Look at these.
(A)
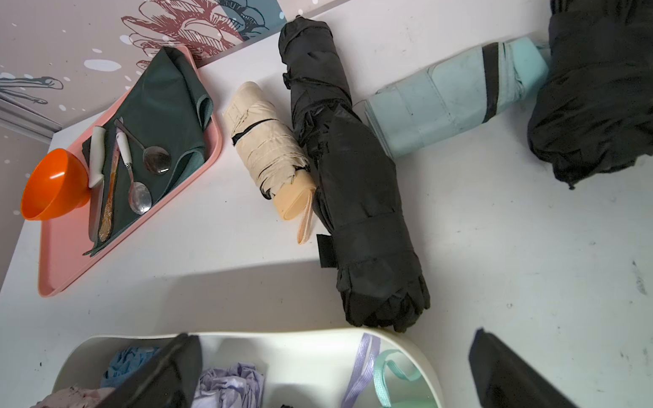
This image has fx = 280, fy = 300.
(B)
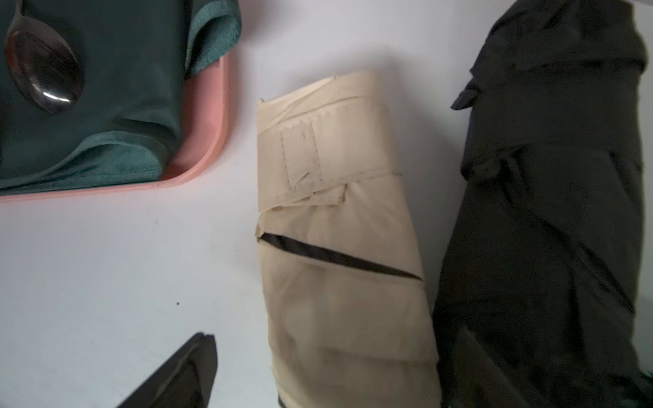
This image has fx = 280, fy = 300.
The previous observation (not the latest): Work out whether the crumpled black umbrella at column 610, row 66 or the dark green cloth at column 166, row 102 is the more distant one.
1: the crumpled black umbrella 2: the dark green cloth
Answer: 2
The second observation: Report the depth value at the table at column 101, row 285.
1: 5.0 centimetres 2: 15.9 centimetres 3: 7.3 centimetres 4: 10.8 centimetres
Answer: 2
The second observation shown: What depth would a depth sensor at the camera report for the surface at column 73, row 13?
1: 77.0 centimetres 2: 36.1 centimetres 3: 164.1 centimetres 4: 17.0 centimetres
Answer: 4
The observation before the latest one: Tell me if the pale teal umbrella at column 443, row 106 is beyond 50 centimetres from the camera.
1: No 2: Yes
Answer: 1
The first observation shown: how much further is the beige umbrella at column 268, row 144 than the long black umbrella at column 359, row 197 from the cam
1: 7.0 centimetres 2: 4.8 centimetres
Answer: 1
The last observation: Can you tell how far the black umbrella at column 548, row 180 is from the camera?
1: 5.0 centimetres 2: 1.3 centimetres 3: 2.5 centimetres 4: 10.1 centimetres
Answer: 4
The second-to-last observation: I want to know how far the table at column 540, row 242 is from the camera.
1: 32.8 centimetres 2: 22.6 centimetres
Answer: 2
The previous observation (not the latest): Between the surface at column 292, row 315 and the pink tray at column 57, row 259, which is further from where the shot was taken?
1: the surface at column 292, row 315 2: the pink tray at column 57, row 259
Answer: 2
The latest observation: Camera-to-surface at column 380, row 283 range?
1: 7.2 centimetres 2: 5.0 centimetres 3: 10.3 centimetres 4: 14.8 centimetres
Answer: 3
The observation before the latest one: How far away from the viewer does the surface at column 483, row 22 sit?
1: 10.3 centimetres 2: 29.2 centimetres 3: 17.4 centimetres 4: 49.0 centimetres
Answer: 2
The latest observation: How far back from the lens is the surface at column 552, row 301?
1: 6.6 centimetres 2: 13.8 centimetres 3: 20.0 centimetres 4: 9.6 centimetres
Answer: 4
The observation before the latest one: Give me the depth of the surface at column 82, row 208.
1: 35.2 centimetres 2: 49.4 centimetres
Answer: 2
